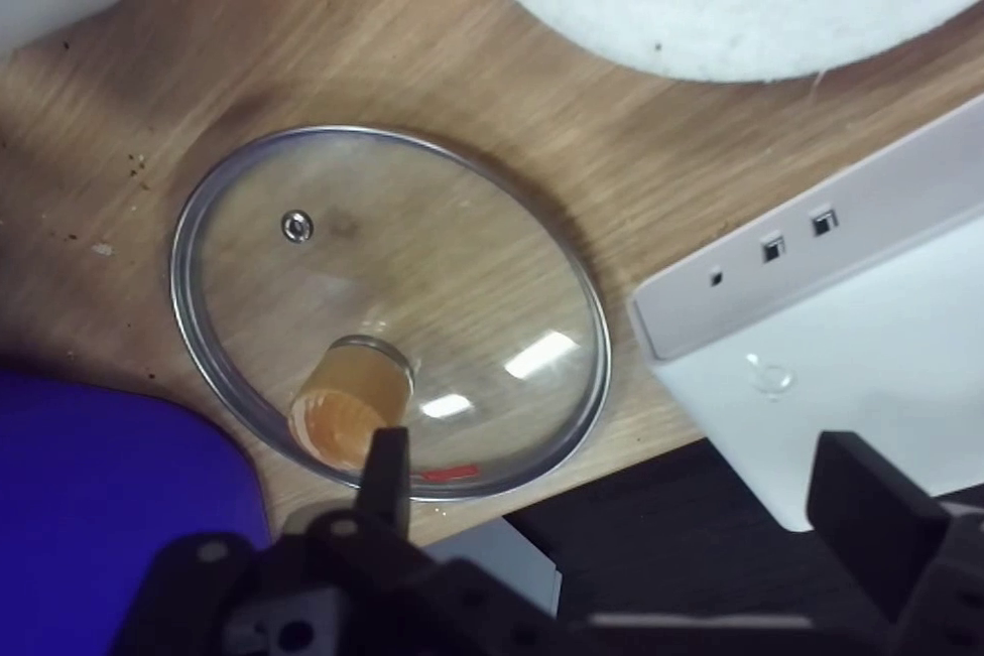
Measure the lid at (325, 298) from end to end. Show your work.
True size ≈ 16.6 cm
Edges: (171, 266), (610, 357)
Size in pixels = √((610 - 171)² + (357 - 266)²) = 448 px
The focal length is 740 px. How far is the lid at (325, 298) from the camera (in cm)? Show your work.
Depth = focal length × true size / size in pixels = 740 × 16.6 / 448 = 27.4 cm
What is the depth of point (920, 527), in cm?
12.5
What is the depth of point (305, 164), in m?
0.246
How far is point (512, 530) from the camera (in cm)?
154.9
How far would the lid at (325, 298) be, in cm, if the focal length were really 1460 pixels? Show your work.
Depth = focal length × true size / size in pixels = 1460 × 16.6 / 448 = 54.1 cm
